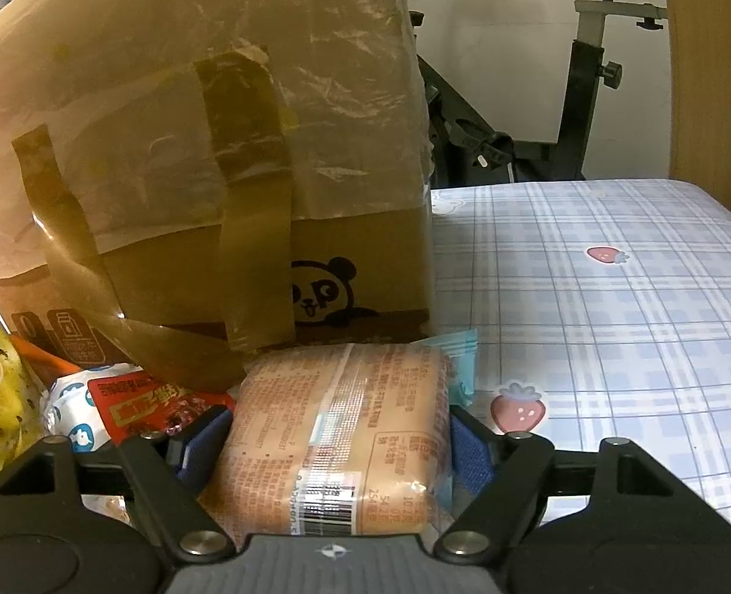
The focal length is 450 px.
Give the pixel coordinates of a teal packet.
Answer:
(460, 351)

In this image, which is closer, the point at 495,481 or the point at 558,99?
the point at 495,481

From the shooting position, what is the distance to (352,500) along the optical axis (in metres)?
0.096

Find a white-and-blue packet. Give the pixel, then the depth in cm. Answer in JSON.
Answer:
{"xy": [67, 417], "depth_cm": 17.5}

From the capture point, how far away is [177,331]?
21.3cm

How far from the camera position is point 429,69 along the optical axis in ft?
3.462

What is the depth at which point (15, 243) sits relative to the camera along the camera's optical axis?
0.195 m

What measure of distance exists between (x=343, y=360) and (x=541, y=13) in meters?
1.224

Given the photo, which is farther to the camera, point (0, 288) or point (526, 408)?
point (0, 288)

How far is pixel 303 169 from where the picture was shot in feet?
0.542

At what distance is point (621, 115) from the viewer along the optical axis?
908 millimetres

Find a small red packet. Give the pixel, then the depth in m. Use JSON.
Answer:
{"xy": [145, 405], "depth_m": 0.188}

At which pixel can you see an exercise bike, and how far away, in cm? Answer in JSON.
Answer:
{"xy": [589, 58], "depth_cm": 71.2}

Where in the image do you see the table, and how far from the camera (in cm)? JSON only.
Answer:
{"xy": [637, 327], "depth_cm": 21.8}

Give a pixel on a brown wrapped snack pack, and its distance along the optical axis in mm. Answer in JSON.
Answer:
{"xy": [338, 417], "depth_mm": 118}

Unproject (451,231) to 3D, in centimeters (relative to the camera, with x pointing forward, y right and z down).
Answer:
(35.7, 7.0, -5.3)

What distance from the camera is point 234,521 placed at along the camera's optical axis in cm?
10.2

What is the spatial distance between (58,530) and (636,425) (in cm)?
20.2

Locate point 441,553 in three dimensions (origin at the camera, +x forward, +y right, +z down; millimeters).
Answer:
(56, 12, 37)

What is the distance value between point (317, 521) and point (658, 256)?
0.298 metres

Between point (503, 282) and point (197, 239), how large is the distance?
18.8 centimetres

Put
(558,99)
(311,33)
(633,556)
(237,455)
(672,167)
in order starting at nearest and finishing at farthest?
(633,556)
(237,455)
(311,33)
(672,167)
(558,99)

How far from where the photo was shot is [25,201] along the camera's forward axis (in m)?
0.179
